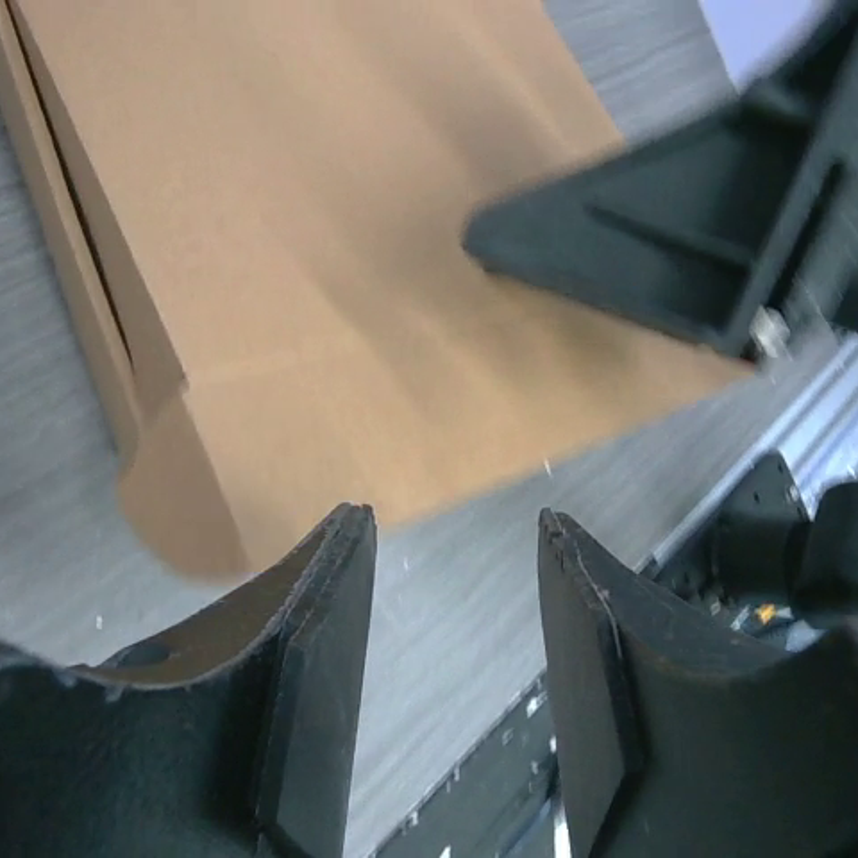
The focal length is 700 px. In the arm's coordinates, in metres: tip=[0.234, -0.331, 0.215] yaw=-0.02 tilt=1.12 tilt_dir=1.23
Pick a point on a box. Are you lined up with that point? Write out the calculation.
Box: at (256, 174)
Where the gripper would land if lowered straight down: (212, 527)
Offset right in the image ~ -0.015 m, after correcting for the viewing angle (in raw pixels, the point is right of the landing spot)
Offset up in the image ~ 0.120 m
Image right, in the arm's axes = (cos(yaw), sin(yaw)) = (cos(-0.02), sin(-0.02)) = (1.000, -0.020)
Image up, in the arm's axes = (-sin(yaw), cos(yaw)) = (0.020, 1.000)
Move = offset right * image right + offset up * image up = -0.015 * (1.000, -0.020) + 0.120 * (0.020, 1.000) = (-0.013, 0.120) m
Goal = tip + move = (0.234, -0.331) + (-0.013, 0.120) = (0.221, -0.211) m
Distance to move = sqrt((-0.013)**2 + 0.120**2) = 0.121 m
Lined up (within 0.02 m)? 0.121 >= 0.02, so no
